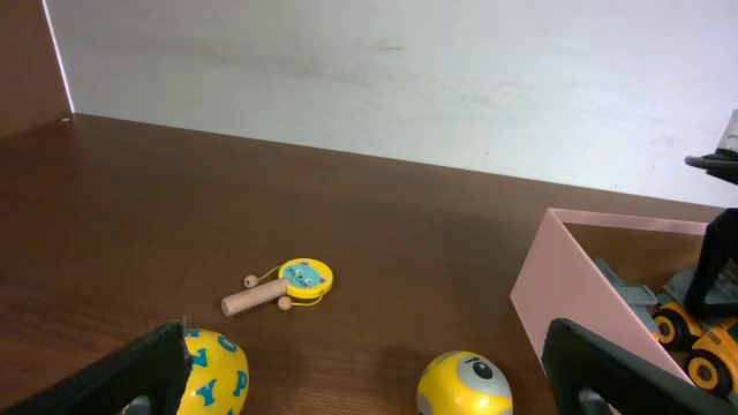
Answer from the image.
Input: Order point (x=542, y=153) and point (x=326, y=336) by distance to the camera: which is closest?
Output: point (x=326, y=336)
Input: Along the optical axis, what's the offset from point (x=147, y=316) to point (x=85, y=58)?
Output: 294 mm
Input: Less than 400 mm between the lens and point (x=692, y=69)? Write 1 for yes and 0 for no.
Output: 0
Input: Could you check which is nearer to the camera, point (x=345, y=345) or point (x=220, y=362)?
Output: point (x=220, y=362)
